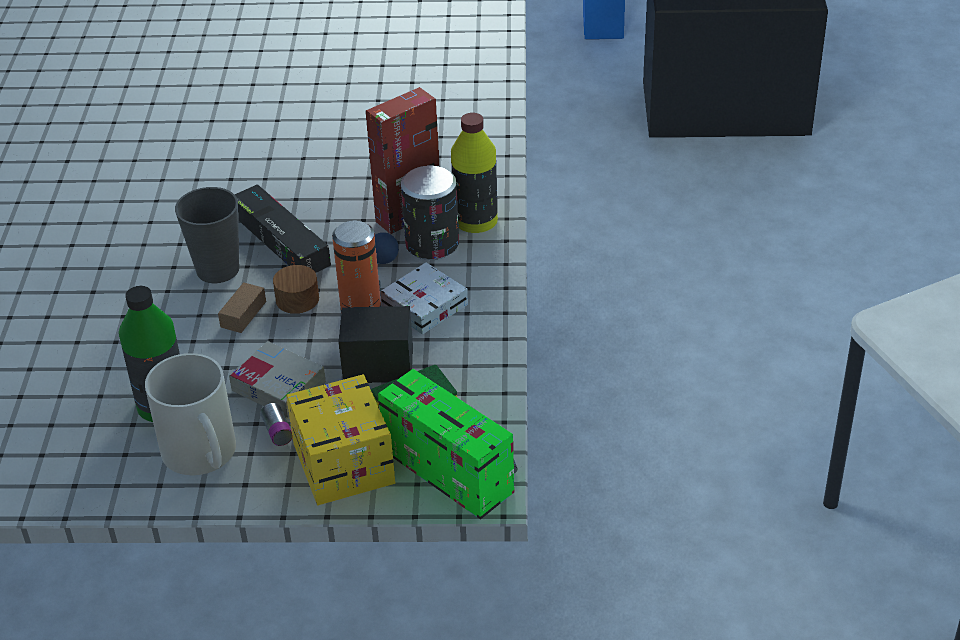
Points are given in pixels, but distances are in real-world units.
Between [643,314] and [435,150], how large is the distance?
1.355 meters

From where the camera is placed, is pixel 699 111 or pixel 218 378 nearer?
pixel 218 378

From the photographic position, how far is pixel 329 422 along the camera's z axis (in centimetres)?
180.5

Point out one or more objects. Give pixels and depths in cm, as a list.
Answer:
- box (242, 307): 204.9 cm
- bottle (475, 176): 213.1 cm

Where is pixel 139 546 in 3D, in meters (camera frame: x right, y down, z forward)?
(-0.641, 0.427, 2.978)

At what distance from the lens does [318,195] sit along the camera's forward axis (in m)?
2.270

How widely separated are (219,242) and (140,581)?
1060 mm

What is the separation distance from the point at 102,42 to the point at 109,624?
3.389 ft

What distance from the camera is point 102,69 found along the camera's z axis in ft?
8.340

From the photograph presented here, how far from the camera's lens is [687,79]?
3.816 metres

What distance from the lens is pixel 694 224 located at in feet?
12.030

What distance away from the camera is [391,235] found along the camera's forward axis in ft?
7.005

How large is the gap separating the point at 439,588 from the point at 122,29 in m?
1.132

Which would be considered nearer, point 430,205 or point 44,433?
point 44,433

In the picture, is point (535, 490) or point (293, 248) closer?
point (293, 248)

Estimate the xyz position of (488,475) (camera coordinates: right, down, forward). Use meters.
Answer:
(0.009, 0.174, 1.765)

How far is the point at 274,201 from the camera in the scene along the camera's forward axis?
220.3 cm

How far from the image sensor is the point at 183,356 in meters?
1.855
